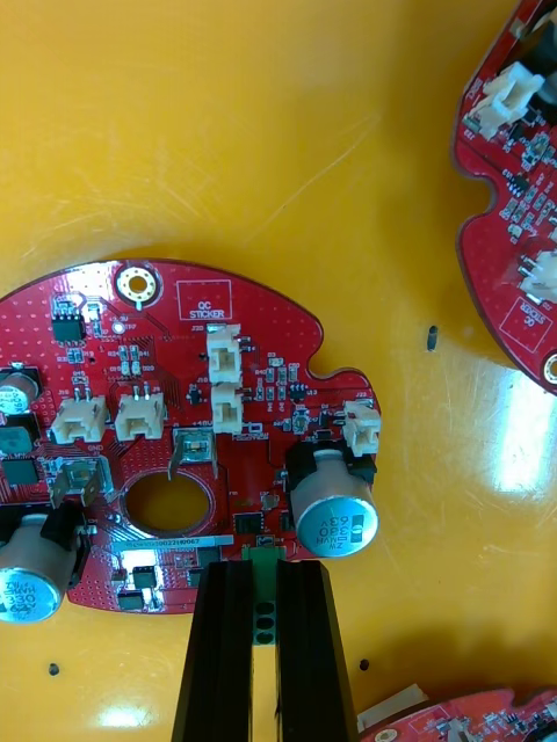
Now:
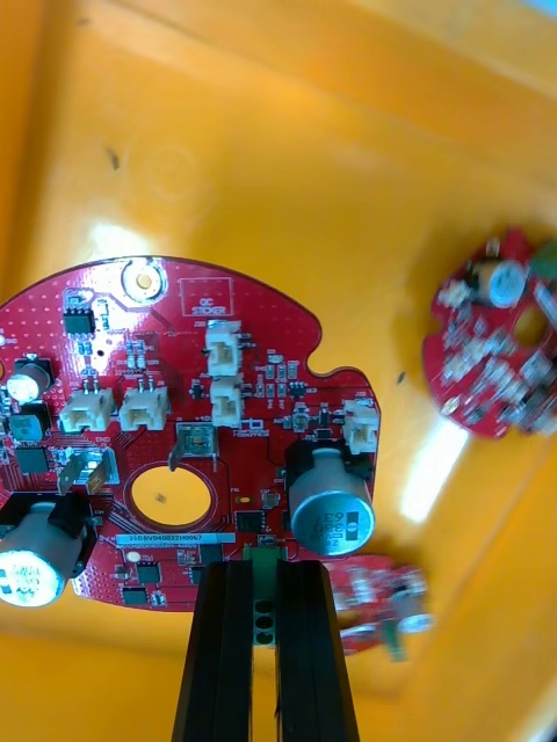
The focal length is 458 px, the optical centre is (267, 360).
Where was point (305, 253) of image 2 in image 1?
[143, 124]
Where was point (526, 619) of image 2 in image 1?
out of view
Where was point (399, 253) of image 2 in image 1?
[349, 66]
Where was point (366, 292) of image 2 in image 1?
[303, 177]
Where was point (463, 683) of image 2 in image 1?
out of view
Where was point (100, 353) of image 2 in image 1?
moved
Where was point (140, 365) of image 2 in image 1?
moved
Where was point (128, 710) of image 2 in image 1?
out of view
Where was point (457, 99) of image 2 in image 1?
out of view
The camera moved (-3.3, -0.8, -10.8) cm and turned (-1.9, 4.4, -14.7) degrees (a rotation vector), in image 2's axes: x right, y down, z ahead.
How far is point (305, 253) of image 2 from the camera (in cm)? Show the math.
Same point in image 1: (143, 124)
Lens distortion: small
With the camera's turn undone = (143, 124) rotated by (1.9, -4.4, 14.7) degrees = (171, 70)
Disparity in y = 70 − 253 = -183 px
Pixels from centre = 70 − 360 = -290 px
Depth = (focal length × move down − pixels from centre × move ahead) / disparity = (458 × (-0.8) − (-290) × (-10.8)) / (-183) = (-366.4 − 3132) / (-183) = -3498.4 / (-183) = 19.1 cm
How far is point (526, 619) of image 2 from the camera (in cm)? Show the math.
Same point in image 1: out of view, so can't triangulate
Depth ≈ 22.1 cm
